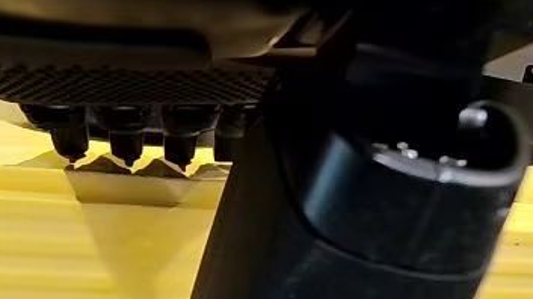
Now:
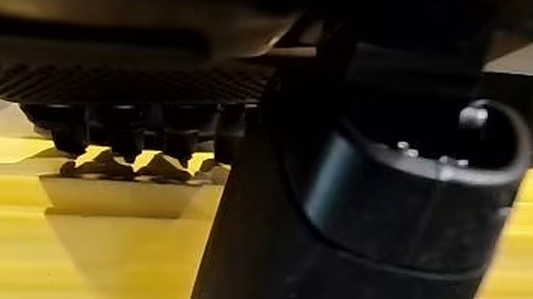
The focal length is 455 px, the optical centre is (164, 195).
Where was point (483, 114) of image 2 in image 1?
on the gripper
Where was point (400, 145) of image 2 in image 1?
on the gripper
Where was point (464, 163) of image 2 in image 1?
on the gripper
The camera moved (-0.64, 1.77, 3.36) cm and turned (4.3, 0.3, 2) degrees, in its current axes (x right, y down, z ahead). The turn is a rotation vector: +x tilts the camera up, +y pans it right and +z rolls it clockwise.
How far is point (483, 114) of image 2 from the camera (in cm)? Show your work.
In image 1: it moves with the camera, so can't triangulate
Depth ≈ 5.7 cm
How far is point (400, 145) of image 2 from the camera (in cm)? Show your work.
In image 1: it moves with the camera, so can't triangulate
Depth ≈ 5.4 cm
